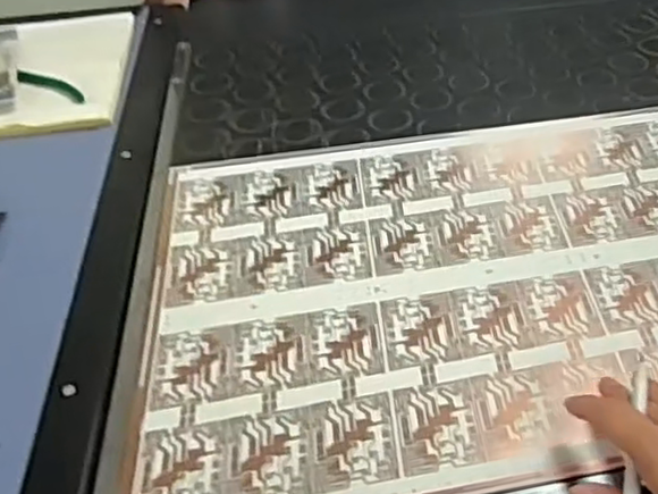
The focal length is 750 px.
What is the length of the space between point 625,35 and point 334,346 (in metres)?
0.534

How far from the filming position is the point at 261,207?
2.217ft

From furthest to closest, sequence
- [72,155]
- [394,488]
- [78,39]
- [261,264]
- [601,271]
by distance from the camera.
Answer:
[78,39]
[72,155]
[261,264]
[601,271]
[394,488]

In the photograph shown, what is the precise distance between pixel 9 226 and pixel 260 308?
0.871ft

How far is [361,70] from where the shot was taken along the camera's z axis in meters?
0.835

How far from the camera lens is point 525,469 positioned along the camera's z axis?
0.442 m

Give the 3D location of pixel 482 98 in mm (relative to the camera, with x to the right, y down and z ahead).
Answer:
(161, -155, 768)

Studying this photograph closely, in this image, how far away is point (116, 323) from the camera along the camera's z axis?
1.968 ft

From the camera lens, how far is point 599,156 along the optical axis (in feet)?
2.166

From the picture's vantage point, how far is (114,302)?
2.024 feet

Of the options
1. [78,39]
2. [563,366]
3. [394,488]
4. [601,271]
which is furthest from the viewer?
[78,39]

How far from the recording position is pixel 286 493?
46.2 cm

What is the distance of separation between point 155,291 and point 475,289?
24.6 cm

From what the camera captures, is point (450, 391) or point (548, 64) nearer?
point (450, 391)

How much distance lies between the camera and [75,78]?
867 mm

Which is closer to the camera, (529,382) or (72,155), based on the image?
(529,382)

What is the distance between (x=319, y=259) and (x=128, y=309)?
0.144 metres

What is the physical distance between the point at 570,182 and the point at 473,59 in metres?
0.246

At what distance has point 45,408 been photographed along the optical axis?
55.2 cm

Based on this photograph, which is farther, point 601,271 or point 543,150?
point 543,150

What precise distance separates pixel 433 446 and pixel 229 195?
320 millimetres

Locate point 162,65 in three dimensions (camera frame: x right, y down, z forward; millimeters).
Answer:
(-173, -199, 892)

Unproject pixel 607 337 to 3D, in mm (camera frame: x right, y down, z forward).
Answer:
(198, 65, 506)
